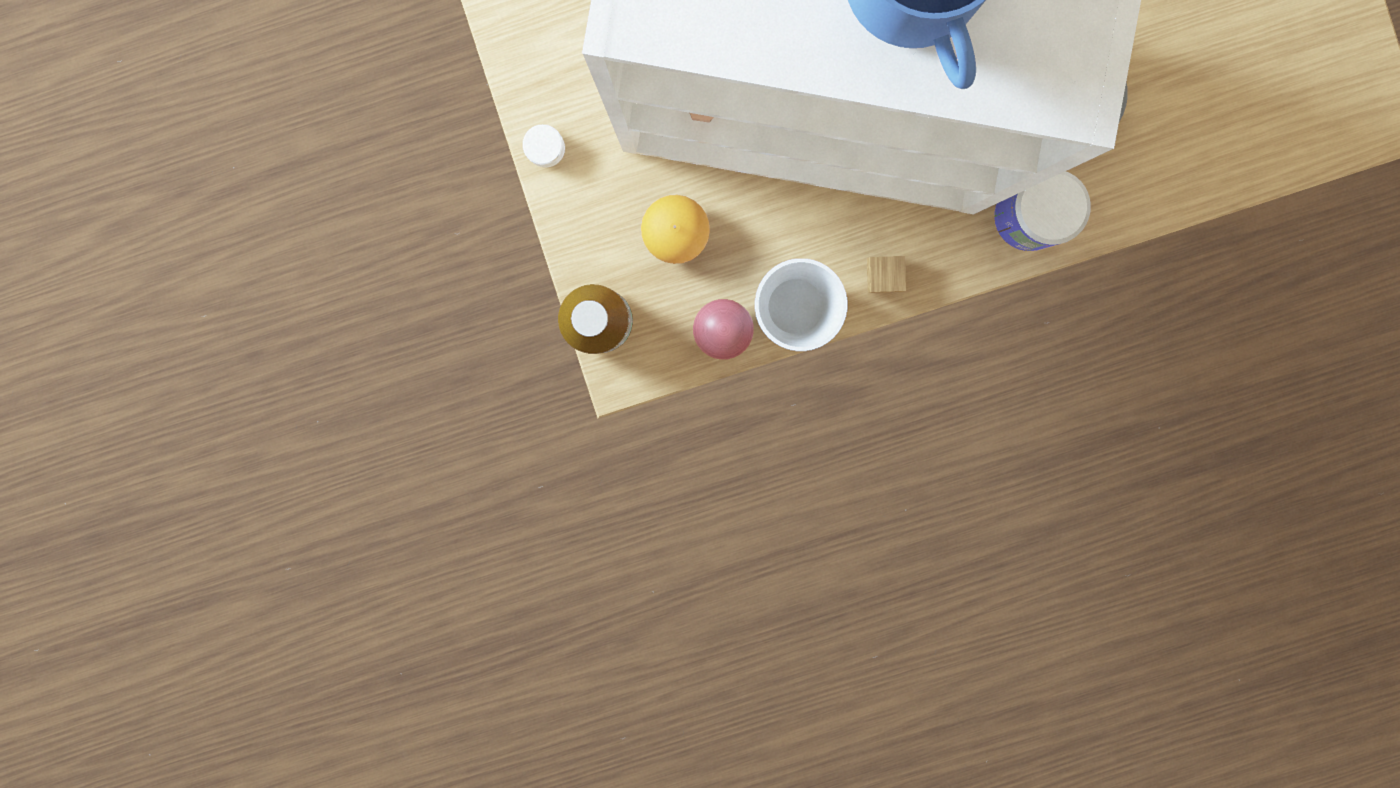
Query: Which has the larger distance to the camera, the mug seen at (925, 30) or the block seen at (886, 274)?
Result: The block
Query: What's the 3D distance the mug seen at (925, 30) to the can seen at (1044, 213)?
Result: 0.55 m
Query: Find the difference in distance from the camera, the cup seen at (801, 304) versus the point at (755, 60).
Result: 0.58 m
